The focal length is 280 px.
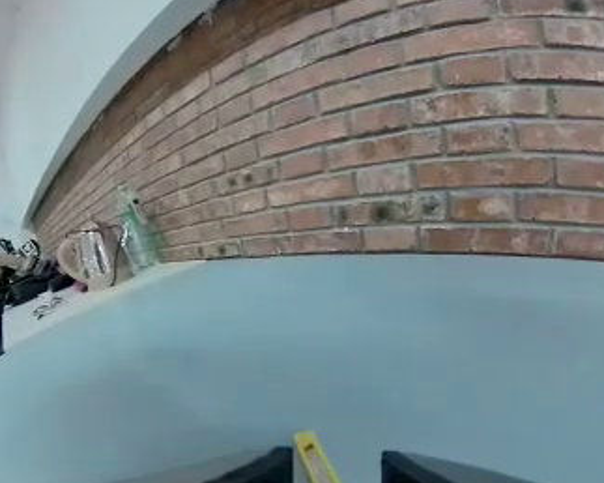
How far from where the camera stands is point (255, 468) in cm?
7.1

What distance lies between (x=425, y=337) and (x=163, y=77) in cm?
102.2

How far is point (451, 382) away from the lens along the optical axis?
0.174 meters

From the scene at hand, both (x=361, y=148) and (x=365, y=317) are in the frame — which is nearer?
(x=365, y=317)

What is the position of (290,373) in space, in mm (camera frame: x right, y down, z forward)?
(-12, 116, 234)

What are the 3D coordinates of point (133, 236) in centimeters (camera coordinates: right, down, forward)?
(-58.5, -3.7, 95.2)

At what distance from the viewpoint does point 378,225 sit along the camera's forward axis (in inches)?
22.40

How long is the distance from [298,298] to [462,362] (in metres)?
0.262

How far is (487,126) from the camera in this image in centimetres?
42.3

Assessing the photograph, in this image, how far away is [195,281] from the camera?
65.3 cm

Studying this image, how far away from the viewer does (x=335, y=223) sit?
0.625 m

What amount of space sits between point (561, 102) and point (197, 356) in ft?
2.098

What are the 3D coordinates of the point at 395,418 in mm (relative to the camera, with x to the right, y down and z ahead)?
(61, 114, 155)

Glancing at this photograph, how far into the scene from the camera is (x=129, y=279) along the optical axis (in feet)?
2.788

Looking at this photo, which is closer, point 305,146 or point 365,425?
point 365,425

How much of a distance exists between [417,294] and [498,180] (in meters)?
0.268

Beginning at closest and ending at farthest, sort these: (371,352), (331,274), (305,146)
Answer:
(371,352)
(331,274)
(305,146)

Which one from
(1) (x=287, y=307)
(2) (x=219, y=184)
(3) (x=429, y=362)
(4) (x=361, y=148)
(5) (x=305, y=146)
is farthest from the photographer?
(2) (x=219, y=184)

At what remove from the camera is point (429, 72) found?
1.507ft

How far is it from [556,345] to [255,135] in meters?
0.702

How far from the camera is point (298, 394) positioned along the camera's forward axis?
20.5 cm

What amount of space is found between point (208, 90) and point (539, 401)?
0.903 meters

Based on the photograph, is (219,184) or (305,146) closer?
(305,146)
